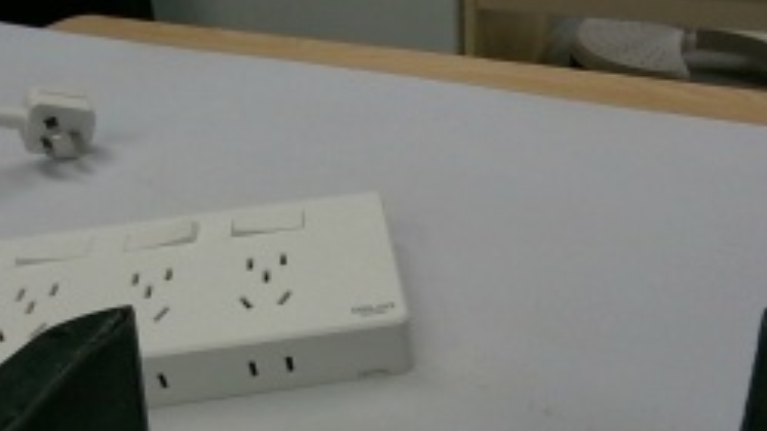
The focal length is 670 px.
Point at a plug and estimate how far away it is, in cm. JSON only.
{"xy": [56, 127], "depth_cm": 37.1}
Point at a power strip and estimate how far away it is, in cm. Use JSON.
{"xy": [260, 294], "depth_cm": 24.0}
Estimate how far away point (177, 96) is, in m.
0.454
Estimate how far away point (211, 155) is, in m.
0.380
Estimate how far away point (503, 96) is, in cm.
40.8
